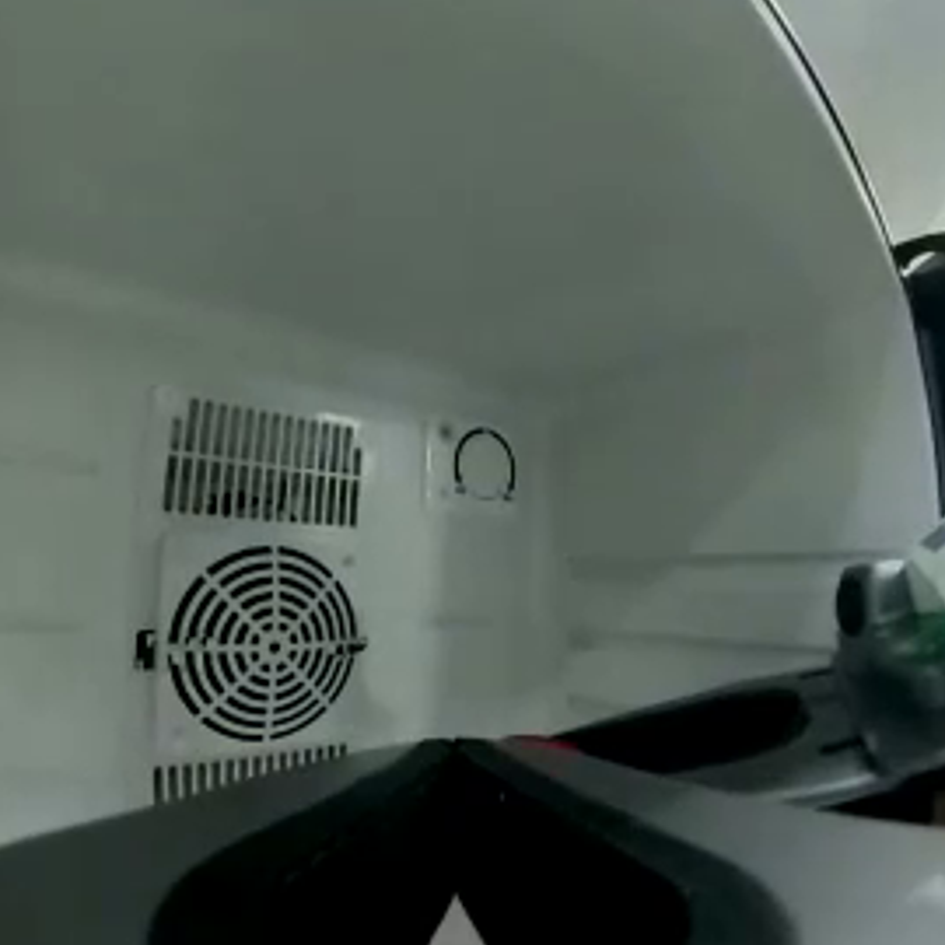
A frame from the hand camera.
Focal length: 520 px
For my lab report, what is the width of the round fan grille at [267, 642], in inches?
3.2 inches
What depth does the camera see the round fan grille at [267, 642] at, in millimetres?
203 millimetres
